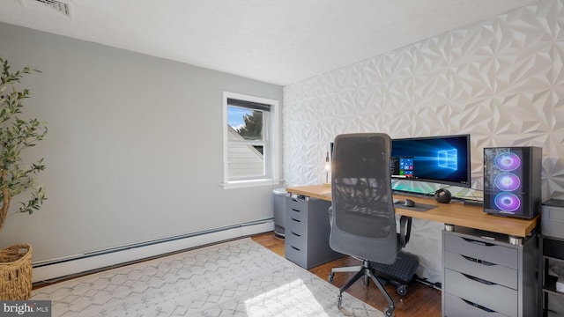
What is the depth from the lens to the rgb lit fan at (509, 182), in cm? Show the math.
Edges: (494, 182), (520, 182)
Actual size across the line of sight ≈ 17.2 cm
Size in the image = 520 - 494 = 26 px
Focal length ≈ 240 px
Distance from the camera = focal length × actual size / size in the image = 240 × 17.2 / 26 = 158.8 cm
